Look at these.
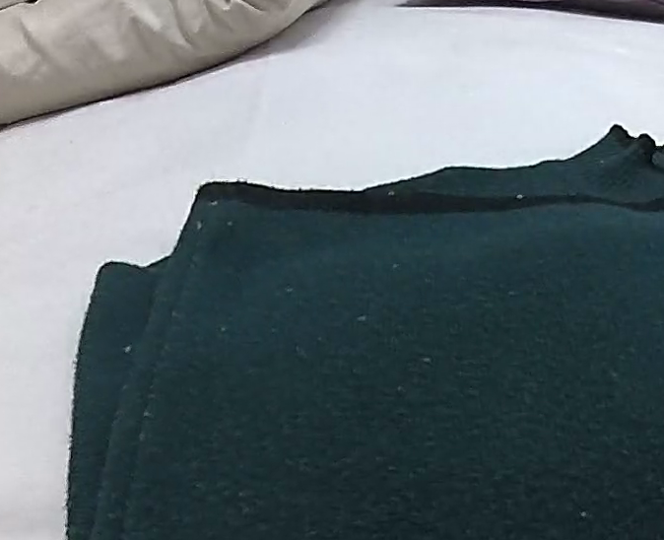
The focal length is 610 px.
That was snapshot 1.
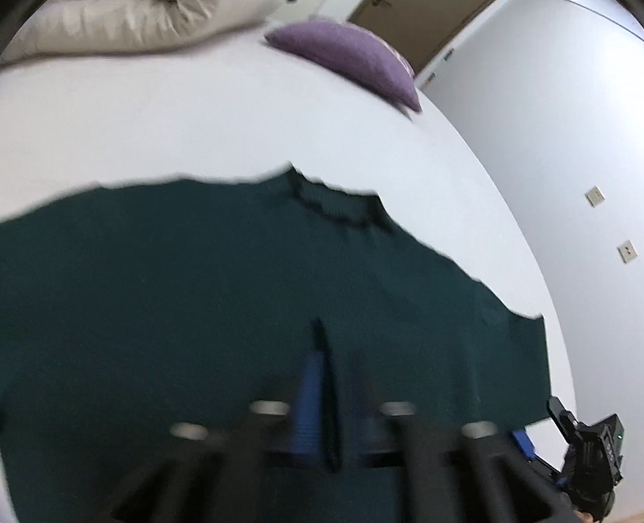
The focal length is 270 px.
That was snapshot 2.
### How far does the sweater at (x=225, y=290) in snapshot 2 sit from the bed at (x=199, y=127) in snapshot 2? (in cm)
about 17.0cm

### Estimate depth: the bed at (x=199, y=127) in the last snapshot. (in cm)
about 21.2cm

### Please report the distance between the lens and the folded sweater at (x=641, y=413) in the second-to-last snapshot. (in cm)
about 11.5cm

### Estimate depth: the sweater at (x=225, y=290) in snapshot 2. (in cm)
about 14.4cm

